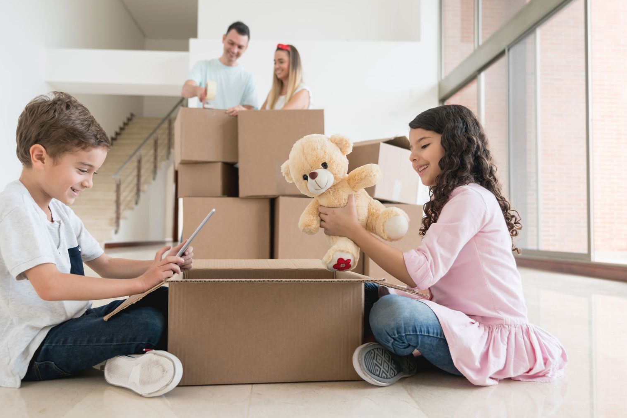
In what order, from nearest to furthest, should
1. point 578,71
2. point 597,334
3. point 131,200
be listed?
point 597,334 < point 578,71 < point 131,200

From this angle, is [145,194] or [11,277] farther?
[145,194]

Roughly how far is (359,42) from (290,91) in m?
4.30

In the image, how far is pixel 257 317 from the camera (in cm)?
109

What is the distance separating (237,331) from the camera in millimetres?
1087

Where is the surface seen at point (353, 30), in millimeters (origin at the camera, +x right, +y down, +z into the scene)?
(528, -2361, 6925)

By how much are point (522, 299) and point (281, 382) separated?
57 cm

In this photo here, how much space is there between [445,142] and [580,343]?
791 mm

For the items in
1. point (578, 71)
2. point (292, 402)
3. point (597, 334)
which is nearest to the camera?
point (292, 402)

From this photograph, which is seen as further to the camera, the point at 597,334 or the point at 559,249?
the point at 559,249

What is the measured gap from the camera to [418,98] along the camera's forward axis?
259 inches

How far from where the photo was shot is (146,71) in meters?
6.62

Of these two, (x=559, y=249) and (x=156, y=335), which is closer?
(x=156, y=335)

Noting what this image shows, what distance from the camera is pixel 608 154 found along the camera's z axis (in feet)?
11.8

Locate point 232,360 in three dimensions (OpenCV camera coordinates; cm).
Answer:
(-17, 32, 109)

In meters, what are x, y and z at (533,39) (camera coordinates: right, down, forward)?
(1.85, -1.42, 4.44)

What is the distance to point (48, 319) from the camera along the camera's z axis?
106cm

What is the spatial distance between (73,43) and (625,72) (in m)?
7.14

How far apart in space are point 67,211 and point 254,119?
113 cm

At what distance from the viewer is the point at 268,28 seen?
22.1ft

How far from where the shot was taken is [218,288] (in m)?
1.08

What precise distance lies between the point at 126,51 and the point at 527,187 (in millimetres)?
5038

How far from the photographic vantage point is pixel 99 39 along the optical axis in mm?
8723
